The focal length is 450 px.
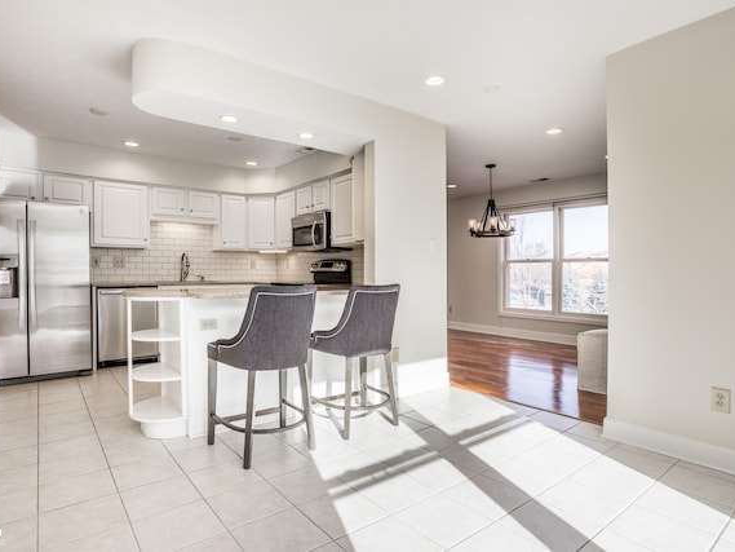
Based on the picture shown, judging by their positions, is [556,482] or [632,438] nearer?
[556,482]

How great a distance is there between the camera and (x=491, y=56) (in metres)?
2.94

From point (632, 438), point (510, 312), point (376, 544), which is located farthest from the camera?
point (510, 312)

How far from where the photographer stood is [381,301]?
2.93 meters

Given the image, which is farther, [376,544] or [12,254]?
[12,254]

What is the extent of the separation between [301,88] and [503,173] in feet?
12.9

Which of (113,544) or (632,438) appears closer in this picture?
(113,544)

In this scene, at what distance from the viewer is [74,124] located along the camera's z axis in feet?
14.5

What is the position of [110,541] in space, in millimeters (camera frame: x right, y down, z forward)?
(-1005, 1038, 1787)

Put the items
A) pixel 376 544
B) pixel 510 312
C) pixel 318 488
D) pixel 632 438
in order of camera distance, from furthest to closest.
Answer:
pixel 510 312
pixel 632 438
pixel 318 488
pixel 376 544

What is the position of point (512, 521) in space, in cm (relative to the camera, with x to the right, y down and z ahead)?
(62, 104, 190)

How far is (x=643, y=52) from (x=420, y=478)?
2.83 metres

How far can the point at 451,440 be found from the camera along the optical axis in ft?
9.28

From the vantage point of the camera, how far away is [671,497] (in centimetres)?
209

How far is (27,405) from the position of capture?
11.9 ft

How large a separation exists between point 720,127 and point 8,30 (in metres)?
4.08

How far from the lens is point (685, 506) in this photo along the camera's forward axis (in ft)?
6.60

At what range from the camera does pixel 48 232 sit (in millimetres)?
4419

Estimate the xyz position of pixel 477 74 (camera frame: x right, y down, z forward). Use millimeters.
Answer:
(789, -1444, 3200)

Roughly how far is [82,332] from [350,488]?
12.2 feet

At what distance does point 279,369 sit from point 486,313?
19.4ft

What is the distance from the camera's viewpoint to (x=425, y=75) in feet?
10.6

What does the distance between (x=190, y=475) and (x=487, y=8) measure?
294 centimetres
